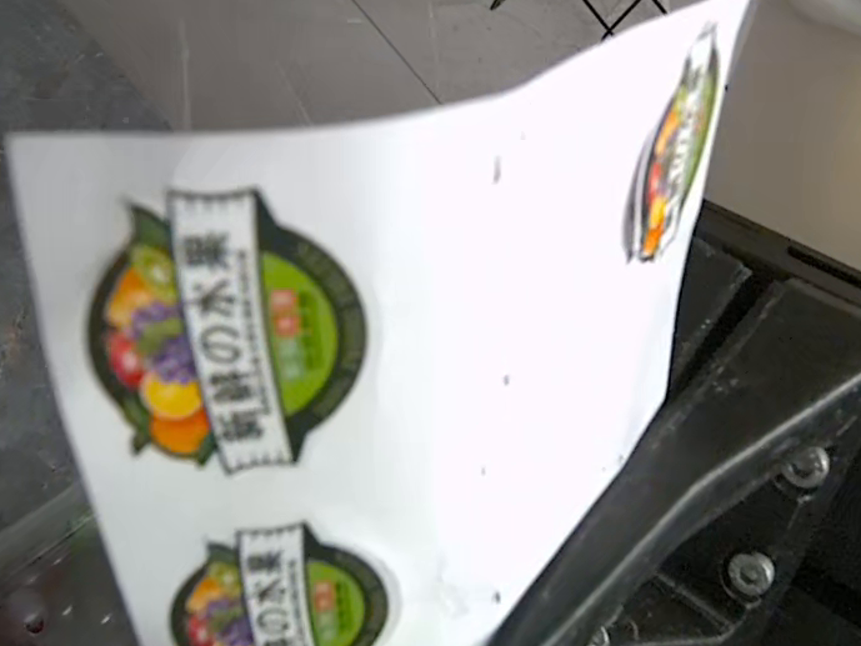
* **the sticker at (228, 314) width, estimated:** 1.8 centimetres
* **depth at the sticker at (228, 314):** 5.7 centimetres
